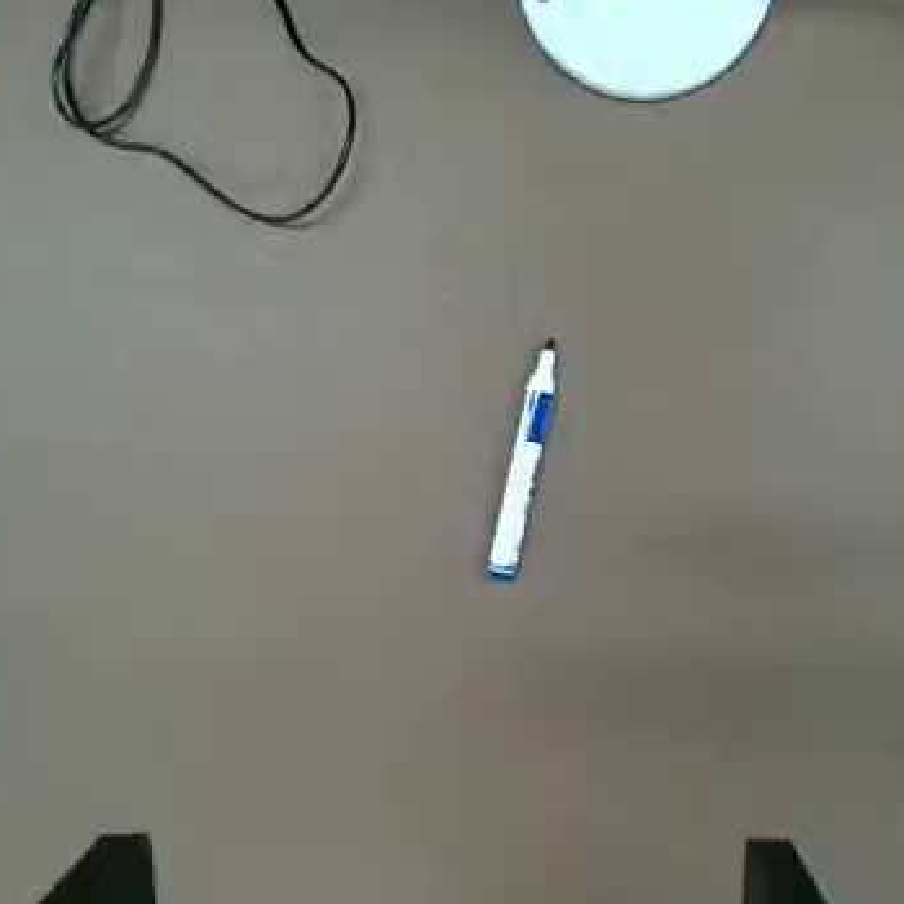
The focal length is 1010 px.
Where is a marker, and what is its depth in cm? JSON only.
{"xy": [541, 386], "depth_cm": 54.9}
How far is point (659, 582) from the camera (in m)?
0.573
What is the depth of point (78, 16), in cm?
52.9
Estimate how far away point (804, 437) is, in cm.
56.5
